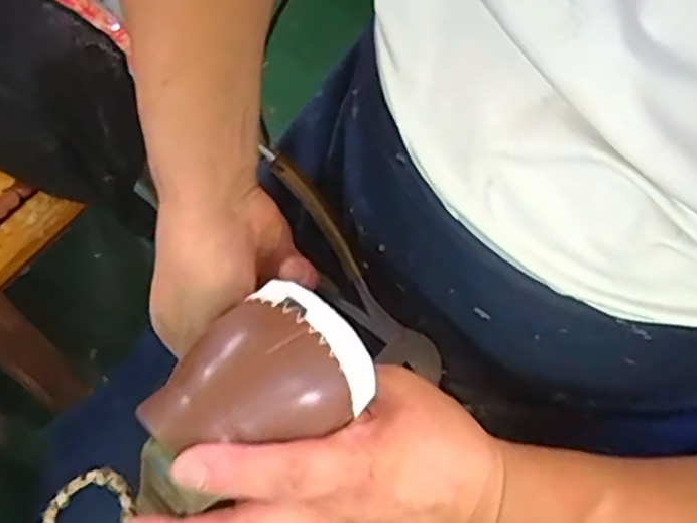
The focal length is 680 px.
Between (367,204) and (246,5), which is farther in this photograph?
(367,204)

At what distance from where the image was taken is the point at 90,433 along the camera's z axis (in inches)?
17.83

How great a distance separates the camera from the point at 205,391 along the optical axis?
0.276 metres

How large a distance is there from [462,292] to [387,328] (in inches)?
3.33

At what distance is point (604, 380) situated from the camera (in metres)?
0.378

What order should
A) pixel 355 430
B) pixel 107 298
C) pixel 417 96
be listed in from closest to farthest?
pixel 355 430 → pixel 417 96 → pixel 107 298

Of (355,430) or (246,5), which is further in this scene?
(246,5)

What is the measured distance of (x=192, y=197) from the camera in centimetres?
32.5

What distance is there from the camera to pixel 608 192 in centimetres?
30.0

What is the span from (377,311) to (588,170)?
185mm

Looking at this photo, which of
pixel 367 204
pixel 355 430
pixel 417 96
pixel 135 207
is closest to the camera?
pixel 355 430

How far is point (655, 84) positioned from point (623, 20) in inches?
1.02

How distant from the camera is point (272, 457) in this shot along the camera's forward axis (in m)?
0.261

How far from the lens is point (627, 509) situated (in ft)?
1.014

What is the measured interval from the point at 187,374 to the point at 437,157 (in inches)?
6.24

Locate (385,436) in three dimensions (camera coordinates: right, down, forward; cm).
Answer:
(1.6, 7.6, 29.9)

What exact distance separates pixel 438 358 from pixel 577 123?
19.7 cm

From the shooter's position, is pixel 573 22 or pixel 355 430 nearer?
pixel 573 22

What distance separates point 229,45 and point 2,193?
33.9 cm

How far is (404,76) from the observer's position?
34.0cm

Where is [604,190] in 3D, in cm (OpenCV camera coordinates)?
(11.1, -3.1, 30.1)

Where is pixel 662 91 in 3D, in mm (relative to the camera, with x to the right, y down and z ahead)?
(115, -62, 255)

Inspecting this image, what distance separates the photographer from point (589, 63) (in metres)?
0.273
